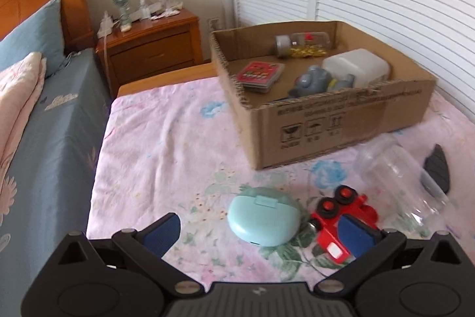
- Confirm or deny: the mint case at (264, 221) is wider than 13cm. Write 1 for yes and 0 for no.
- 0
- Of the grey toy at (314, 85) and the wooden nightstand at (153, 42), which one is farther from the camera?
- The wooden nightstand, it's more distant.
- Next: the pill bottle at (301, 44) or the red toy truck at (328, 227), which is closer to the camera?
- The red toy truck, it seems.
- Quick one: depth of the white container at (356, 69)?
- About 11.1in from the camera.
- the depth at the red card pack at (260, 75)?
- The red card pack at (260, 75) sits about 12.8in away.
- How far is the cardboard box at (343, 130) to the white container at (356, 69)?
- About 3.9in apart.
